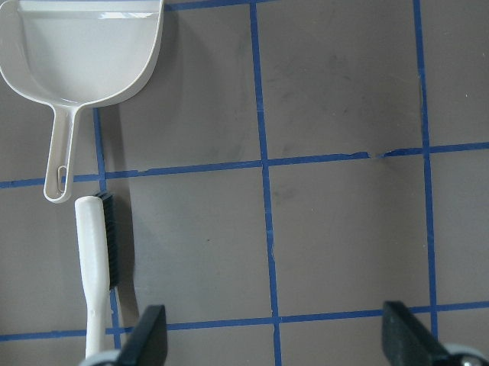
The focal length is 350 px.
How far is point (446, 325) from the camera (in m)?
0.527
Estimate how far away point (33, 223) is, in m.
0.534
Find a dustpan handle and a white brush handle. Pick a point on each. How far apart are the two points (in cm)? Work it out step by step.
Dustpan handle: pixel (58, 183), depth ≈ 46.8 cm
White brush handle: pixel (89, 207), depth ≈ 47.6 cm
Difference across the image ≈ 5.0 cm
Depth difference = 47.6 - 46.8 = 0.8 cm
Distance = √(difference across the image² + depth difference²) = √(5.0² + 0.8²) = 5.1 cm
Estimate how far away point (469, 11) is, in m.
0.501
